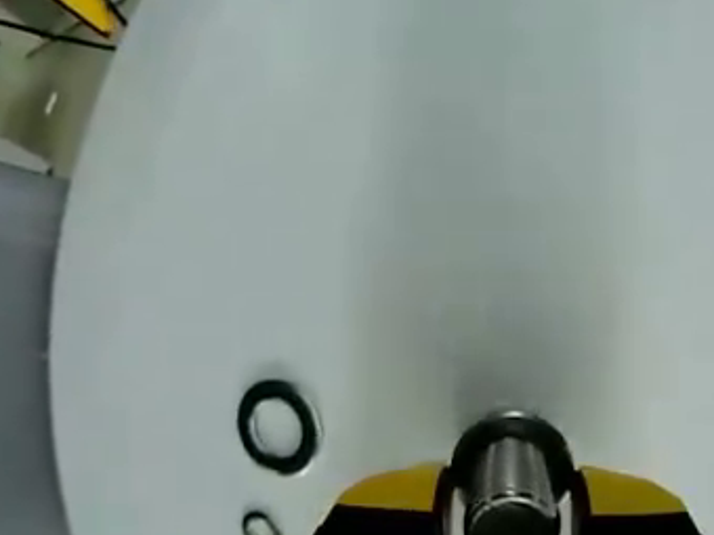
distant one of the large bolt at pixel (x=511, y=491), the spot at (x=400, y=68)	The spot at (x=400, y=68).
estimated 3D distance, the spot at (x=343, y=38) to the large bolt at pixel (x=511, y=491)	18.5 cm.
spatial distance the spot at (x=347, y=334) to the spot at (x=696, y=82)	16.8 cm.
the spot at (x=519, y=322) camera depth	13.6 cm.
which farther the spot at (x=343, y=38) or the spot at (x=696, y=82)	The spot at (x=343, y=38).
